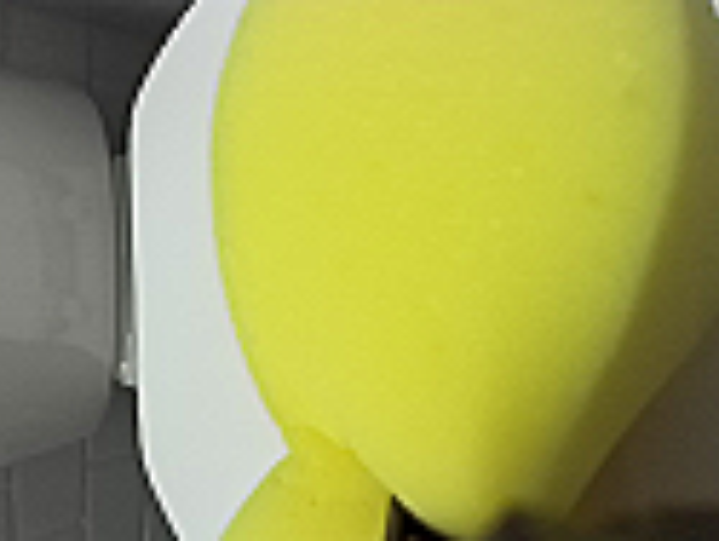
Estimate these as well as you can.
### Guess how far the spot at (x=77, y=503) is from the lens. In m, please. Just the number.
0.610

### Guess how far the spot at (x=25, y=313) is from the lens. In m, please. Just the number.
0.407

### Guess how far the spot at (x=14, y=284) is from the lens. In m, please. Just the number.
0.399

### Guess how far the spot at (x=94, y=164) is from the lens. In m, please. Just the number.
0.443

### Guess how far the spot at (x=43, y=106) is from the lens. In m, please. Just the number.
0.424

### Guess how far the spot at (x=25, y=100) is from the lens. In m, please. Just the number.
0.416

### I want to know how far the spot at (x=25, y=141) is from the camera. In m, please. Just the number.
0.406

